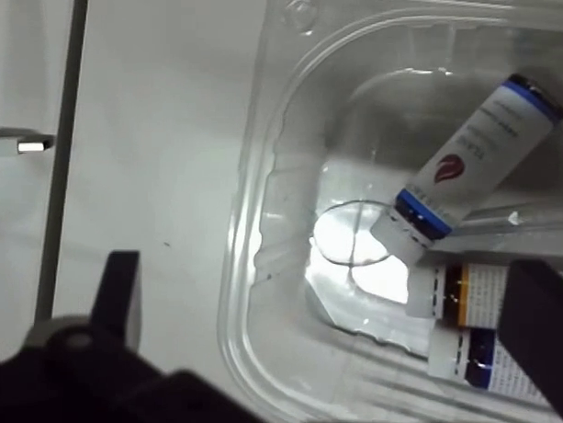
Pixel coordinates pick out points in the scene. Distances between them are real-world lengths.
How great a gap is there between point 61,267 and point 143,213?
56 millimetres

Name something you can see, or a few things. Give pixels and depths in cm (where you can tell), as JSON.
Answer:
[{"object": "low clear rectangular box", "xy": [264, 171]}, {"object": "blue-banded white-labelled cylindrical vial", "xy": [477, 166], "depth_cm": 25.2}, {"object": "orange-banded vial", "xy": [485, 292], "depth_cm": 25.9}]

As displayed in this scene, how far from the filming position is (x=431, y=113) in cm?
27.8

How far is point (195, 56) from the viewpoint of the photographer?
0.982 feet

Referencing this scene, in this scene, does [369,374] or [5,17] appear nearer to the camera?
[369,374]

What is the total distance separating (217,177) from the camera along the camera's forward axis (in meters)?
0.305

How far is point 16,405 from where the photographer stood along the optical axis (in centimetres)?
10.6

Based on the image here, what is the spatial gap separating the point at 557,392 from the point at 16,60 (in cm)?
28.1

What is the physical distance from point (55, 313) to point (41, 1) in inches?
6.16

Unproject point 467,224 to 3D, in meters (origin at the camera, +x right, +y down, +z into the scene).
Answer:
(0.073, 0.005, 0.280)

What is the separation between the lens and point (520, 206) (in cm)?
27.5

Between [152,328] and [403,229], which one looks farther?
[152,328]

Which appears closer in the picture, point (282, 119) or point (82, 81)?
point (282, 119)

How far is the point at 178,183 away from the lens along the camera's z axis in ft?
1.016

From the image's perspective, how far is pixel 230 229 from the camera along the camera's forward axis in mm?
307

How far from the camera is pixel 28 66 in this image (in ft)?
1.053

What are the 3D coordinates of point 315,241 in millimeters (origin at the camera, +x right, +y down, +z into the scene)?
(14, 13, 297)

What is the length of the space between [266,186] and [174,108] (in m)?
0.056
